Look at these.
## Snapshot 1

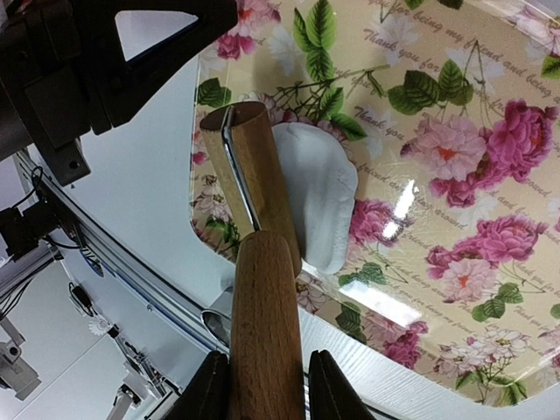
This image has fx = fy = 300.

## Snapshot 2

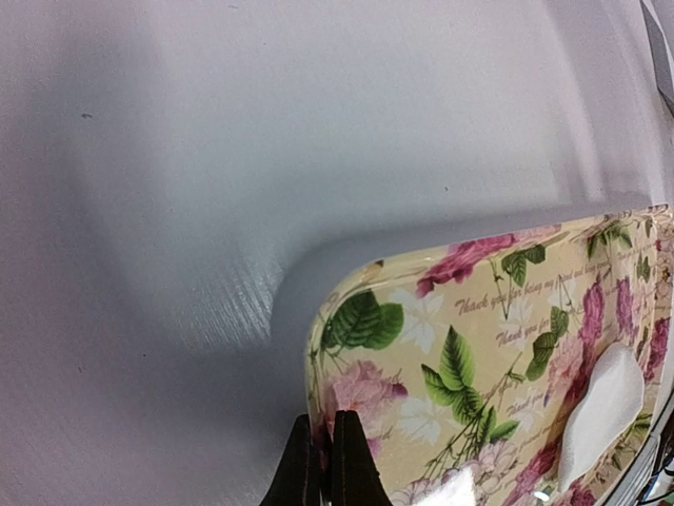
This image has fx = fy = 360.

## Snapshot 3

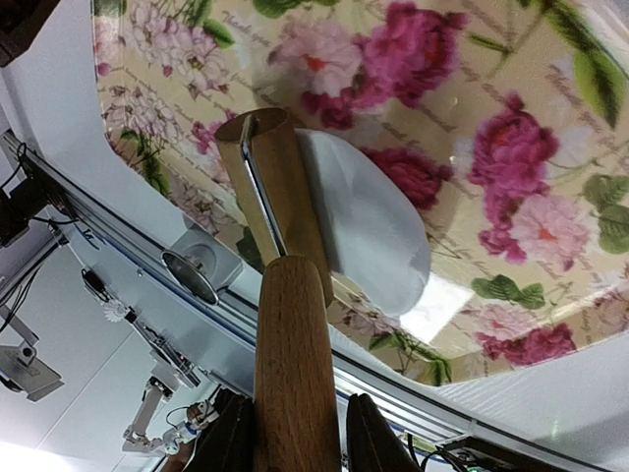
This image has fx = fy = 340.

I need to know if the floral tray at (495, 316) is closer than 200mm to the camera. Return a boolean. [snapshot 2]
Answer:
True
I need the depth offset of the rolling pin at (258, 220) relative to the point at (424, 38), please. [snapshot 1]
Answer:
~37mm
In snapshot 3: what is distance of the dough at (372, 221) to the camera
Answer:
~134mm
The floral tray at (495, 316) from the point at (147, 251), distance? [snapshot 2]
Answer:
~115mm
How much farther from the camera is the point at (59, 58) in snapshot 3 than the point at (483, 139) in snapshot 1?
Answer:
100mm
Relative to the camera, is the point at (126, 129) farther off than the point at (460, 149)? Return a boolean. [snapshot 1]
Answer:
True
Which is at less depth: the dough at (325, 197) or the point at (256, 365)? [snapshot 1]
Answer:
The point at (256, 365)
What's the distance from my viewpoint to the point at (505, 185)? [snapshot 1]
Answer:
~108mm
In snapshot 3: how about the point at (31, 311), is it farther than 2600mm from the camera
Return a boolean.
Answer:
False
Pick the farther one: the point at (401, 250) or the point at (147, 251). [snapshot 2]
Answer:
The point at (401, 250)
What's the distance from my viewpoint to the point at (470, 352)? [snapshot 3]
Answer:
~184mm
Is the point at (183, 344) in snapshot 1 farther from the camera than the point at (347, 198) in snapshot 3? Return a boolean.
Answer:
True
